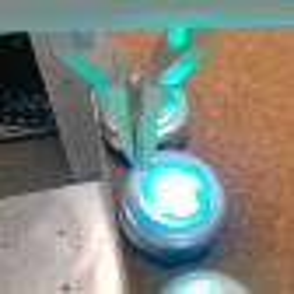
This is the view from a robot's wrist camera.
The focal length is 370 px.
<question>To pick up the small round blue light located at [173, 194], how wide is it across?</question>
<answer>It measures about 40 millimeters.</answer>
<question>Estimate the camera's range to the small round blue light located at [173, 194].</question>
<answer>The camera is 219 millimeters from the small round blue light located at [173, 194].</answer>
